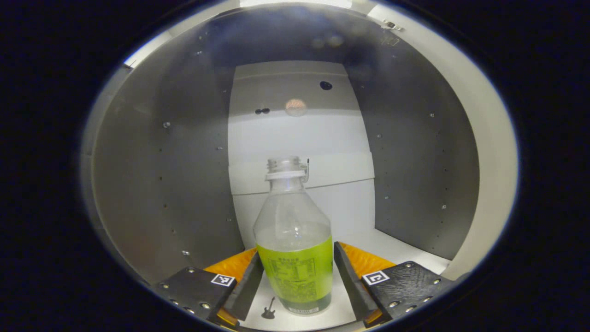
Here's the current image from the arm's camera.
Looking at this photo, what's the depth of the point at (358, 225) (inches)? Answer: It's 14.1 inches away.
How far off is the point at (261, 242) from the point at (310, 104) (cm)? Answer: They're about 39.4 centimeters apart.
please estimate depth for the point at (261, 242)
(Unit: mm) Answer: 102 millimeters from the camera.
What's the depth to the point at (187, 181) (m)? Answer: Roughly 0.163 meters.
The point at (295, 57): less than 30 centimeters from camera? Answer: No.
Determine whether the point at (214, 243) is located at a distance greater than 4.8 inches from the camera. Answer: Yes.
